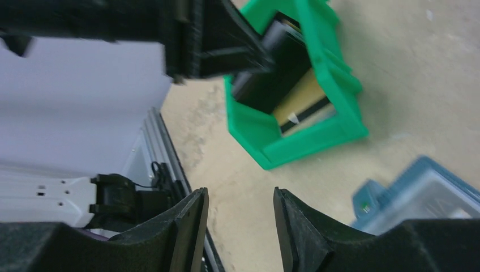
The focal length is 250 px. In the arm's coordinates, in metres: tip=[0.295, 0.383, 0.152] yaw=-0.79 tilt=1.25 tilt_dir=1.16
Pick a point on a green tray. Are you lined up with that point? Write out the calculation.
Green tray: pixel (272, 149)
Spot straight below the gripper: (348, 191)
Error right in the picture ≈ -0.060 m
Error up in the picture ≈ 0.046 m
Picture right, in the arm's axes = (cos(yaw), sin(yaw)) = (cos(-0.79), sin(-0.79)) = (0.704, -0.710)
Picture up, in the arm's axes = (-sin(yaw), cos(yaw)) = (0.710, 0.704)
Move = error right × picture right + error up × picture up = -0.060 × (0.704, -0.710) + 0.046 × (0.710, 0.704) = (-0.010, 0.075) m
Target = tip + move = (0.295, 0.383) + (-0.010, 0.075) = (0.285, 0.458) m
Length of the move = √((-0.010)² + 0.075²) = 0.076 m
Lined up (within 0.02 m)? 0.076 ≥ 0.02, so no
